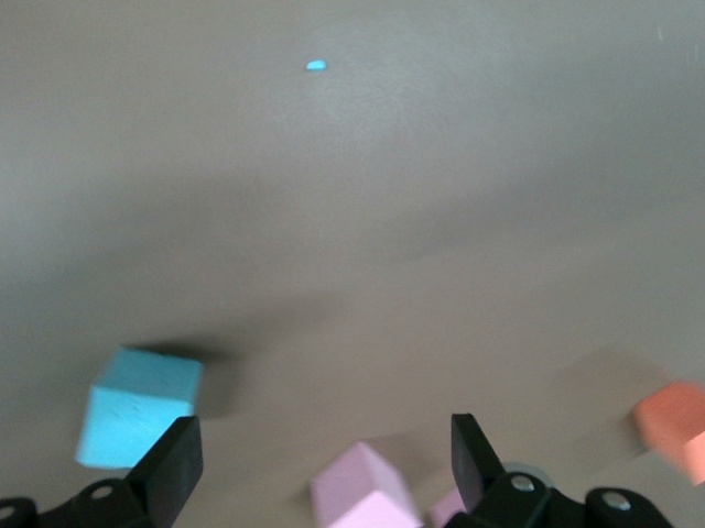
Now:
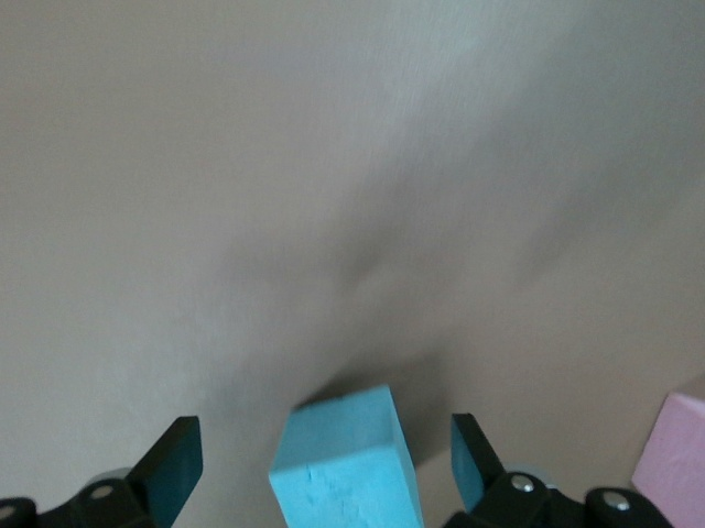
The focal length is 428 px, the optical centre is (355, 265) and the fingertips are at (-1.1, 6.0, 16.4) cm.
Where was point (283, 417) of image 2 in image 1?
[112, 348]
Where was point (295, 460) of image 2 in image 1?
[118, 385]
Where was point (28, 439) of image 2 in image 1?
out of view
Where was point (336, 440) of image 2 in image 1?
[154, 384]
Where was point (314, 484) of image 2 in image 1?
[124, 405]
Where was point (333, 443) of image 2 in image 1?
[151, 385]
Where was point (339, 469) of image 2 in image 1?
[149, 404]
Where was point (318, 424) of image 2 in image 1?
[143, 366]
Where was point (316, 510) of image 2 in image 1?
[116, 422]
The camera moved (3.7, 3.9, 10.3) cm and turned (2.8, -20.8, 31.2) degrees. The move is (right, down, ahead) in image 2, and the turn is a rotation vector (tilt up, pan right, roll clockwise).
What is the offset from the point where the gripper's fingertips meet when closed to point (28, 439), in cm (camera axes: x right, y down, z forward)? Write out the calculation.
In image 1: out of view, so can't triangulate
Estimated depth ≈ 26.1 cm
Right of the camera ≈ -20.2 cm
Down from the camera ≈ 10.8 cm
From the fingertips = (right, down, depth) - fingertips = (-20.2, 10.8, 26.1) - (-1.1, 6.0, 16.4) = (-19.1, 4.8, 9.7) cm
Between the fingers? no
